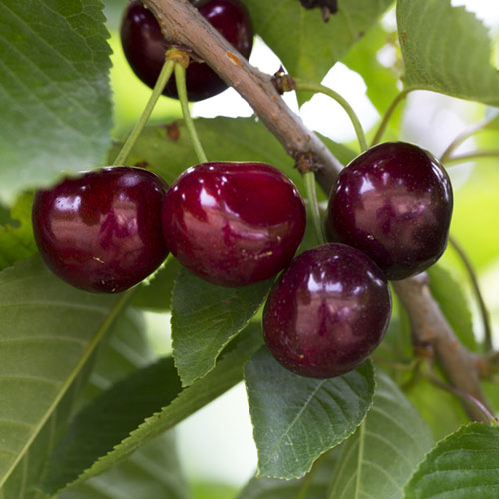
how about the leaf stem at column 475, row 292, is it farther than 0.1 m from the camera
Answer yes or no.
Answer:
yes
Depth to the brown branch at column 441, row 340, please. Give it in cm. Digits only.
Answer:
24.1
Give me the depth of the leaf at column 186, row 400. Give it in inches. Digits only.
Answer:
8.0
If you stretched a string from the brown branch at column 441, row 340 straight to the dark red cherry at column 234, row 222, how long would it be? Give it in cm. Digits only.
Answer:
7.8
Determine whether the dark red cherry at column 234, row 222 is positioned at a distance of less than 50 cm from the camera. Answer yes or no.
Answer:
yes
